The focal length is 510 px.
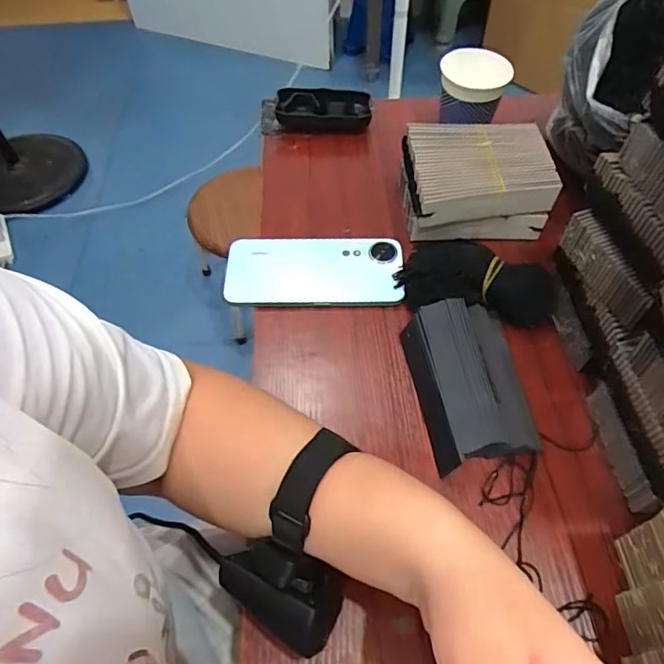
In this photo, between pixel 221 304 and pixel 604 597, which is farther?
pixel 221 304

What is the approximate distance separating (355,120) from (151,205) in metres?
1.111

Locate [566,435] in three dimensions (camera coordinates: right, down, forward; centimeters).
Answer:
(18.1, 7.9, 38.6)

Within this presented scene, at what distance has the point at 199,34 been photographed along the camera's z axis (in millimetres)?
2283

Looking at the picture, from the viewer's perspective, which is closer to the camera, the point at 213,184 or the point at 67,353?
the point at 67,353

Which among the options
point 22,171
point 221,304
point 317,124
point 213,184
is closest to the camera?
point 317,124

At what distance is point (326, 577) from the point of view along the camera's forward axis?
11.50 inches

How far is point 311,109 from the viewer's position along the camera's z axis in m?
0.569

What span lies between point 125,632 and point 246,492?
0.095m

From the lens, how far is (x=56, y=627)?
19.9 cm

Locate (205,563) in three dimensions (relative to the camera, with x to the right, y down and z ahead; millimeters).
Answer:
(-110, 201, 454)

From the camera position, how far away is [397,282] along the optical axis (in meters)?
0.452

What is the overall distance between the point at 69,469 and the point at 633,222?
14.25 inches

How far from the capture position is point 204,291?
1.421 meters

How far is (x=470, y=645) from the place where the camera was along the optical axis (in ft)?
0.663

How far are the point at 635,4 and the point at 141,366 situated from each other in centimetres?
50.3

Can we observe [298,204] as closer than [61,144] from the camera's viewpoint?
Yes

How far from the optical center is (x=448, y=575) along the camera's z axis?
22.7cm

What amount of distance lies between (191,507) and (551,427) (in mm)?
269

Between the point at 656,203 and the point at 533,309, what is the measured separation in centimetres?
12.9

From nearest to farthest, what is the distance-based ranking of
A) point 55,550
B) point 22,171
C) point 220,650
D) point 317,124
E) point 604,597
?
point 55,550 → point 604,597 → point 220,650 → point 317,124 → point 22,171

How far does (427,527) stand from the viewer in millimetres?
248

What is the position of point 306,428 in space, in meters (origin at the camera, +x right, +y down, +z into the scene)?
(-0.015, 0.058, 0.310)
